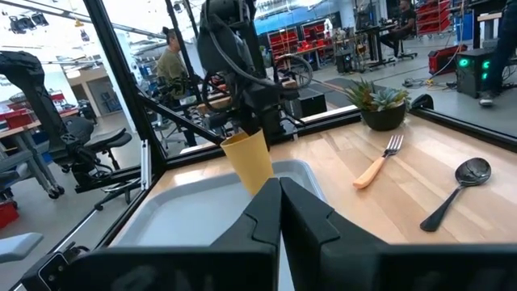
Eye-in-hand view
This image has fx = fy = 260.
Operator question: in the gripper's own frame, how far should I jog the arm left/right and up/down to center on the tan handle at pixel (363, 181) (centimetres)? Right: 17.1 cm / down: 16.1 cm
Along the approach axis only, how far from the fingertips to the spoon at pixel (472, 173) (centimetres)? 25.3 cm
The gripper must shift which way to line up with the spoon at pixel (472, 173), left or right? Right
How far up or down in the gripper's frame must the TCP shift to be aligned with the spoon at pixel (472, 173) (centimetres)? Down: 12.0 cm
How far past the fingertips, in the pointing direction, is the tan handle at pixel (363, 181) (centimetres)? 30.5 cm
